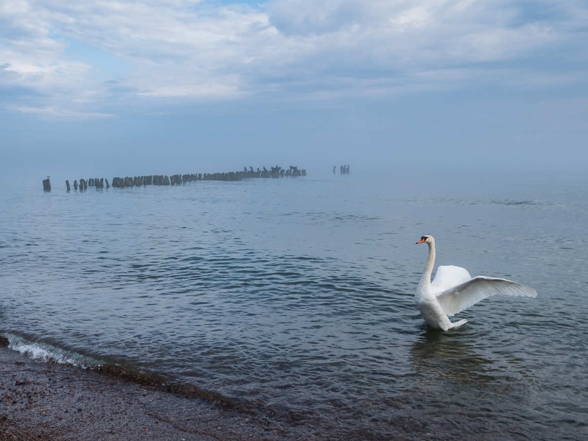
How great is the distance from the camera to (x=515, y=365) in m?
9.11

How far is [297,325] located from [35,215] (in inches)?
1056

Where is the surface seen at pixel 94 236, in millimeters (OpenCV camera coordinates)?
(-9352, 749, 23407)

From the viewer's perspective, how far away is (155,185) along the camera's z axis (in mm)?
59277

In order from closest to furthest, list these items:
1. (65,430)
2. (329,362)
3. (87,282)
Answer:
(65,430) → (329,362) → (87,282)

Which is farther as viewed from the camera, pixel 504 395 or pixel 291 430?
pixel 504 395

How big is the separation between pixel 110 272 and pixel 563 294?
13079 mm

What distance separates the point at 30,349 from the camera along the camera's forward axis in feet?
30.4

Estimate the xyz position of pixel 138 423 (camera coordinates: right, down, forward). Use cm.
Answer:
(-204, 266, 652)

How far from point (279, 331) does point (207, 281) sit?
4854mm

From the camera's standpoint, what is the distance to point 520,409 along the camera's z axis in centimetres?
748

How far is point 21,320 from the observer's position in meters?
10.8

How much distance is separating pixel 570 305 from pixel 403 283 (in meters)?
4.17

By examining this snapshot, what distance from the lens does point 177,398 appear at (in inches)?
294

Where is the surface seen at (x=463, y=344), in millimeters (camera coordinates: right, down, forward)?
(3314, 2449, 10251)

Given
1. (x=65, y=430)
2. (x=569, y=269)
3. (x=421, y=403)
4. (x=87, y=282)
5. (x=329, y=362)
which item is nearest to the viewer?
(x=65, y=430)

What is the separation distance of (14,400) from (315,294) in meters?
8.15

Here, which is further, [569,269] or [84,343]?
[569,269]

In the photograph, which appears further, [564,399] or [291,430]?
[564,399]

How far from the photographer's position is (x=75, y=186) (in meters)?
50.8

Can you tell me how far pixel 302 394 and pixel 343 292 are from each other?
626cm

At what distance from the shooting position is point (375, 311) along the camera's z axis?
12257 millimetres

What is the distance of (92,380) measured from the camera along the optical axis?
26.2 ft
